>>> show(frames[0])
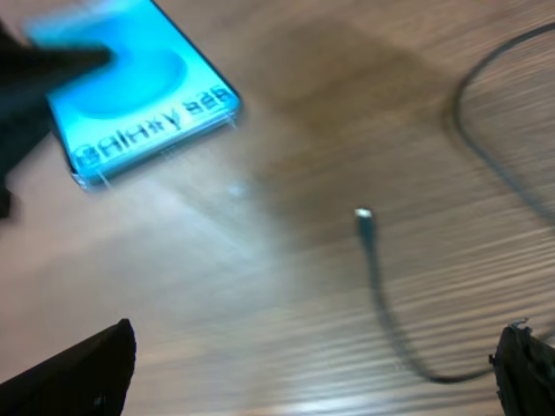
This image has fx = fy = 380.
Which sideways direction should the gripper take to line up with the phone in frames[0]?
Left.
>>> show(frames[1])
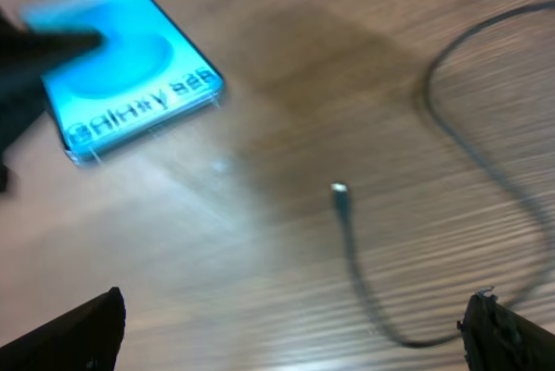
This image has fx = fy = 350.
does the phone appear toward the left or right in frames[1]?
Left.
